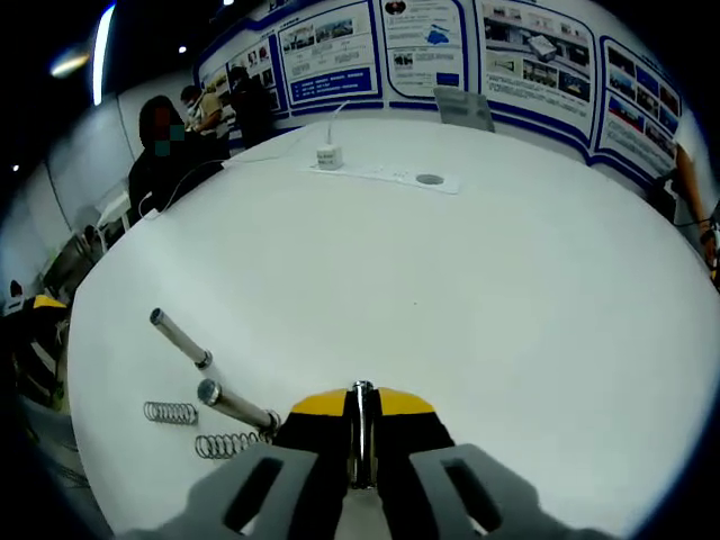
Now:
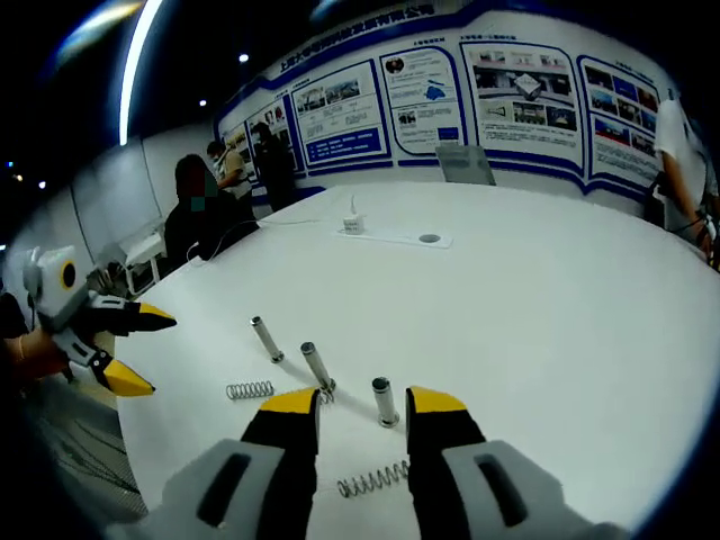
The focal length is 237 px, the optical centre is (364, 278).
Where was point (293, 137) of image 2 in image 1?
[276, 77]
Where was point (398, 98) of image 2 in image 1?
[396, 39]
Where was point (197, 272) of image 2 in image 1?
[149, 227]
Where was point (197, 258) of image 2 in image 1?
[153, 210]
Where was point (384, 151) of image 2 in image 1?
[374, 91]
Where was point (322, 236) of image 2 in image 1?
[289, 173]
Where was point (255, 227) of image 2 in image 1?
[219, 168]
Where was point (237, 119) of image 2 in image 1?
[219, 62]
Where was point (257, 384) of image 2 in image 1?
[178, 398]
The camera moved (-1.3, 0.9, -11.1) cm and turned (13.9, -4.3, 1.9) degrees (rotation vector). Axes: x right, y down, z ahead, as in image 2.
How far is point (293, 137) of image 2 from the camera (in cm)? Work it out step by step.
Match in image 1: (276, 77)
Lens distortion: too large to triangulate
Depth by eye: about 258.8 cm
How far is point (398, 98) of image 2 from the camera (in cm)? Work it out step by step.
Match in image 1: (396, 39)
Lens distortion: too large to triangulate
Depth by eye: about 169.4 cm
